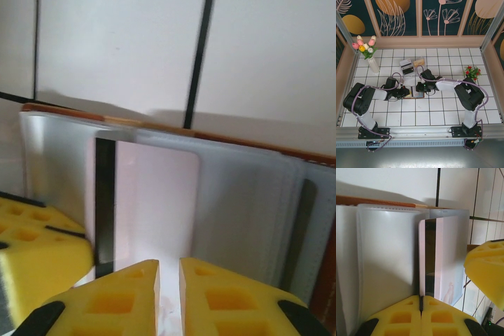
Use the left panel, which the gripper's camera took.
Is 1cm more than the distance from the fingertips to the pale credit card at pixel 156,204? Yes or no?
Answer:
no
